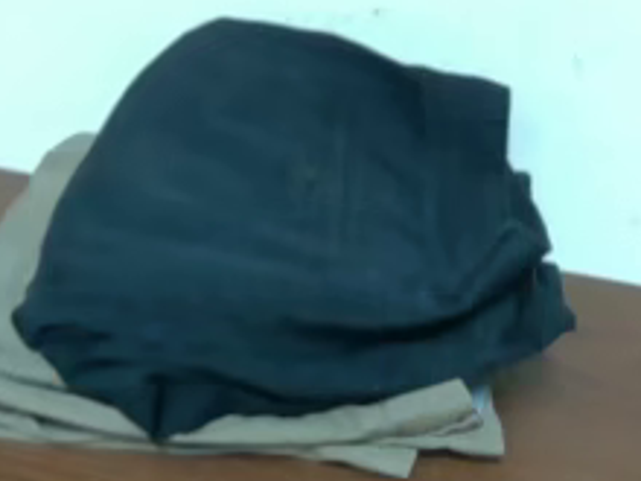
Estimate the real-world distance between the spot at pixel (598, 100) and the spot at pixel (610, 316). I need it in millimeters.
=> 129
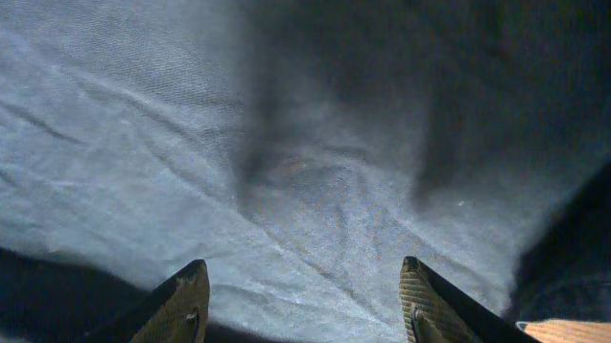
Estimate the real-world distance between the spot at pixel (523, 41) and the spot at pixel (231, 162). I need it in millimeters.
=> 105
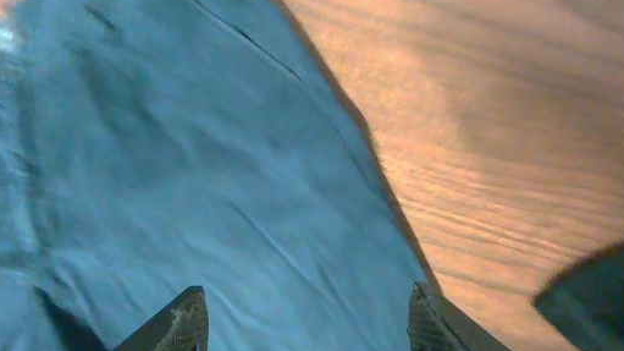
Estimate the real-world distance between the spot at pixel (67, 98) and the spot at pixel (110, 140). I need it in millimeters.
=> 58
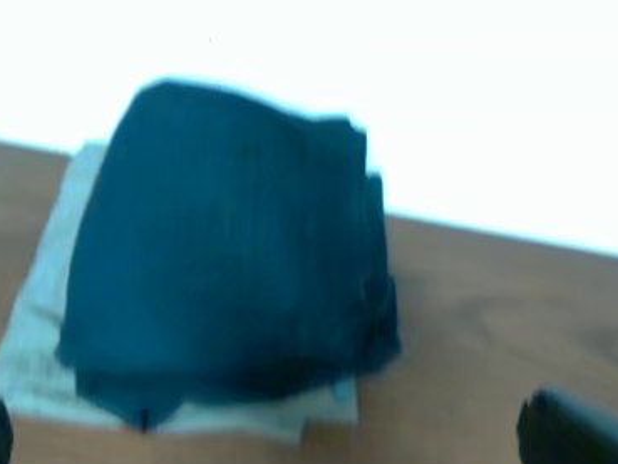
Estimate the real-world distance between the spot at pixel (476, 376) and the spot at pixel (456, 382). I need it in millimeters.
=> 18
